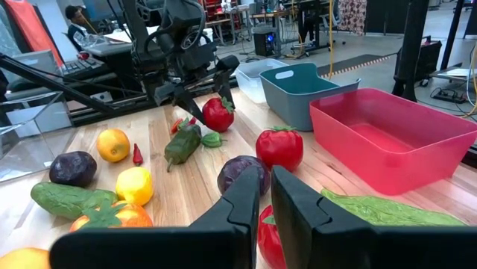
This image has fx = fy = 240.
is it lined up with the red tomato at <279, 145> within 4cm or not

nope

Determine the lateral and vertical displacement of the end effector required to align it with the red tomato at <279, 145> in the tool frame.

To center the red tomato at <279, 145> on the tool axis, the gripper moves 0.04m right and 0.07m down.

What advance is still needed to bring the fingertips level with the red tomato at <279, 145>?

Counting only the direction the gripper points, the red tomato at <279, 145> is ahead of the jaw tips by 0.20m.

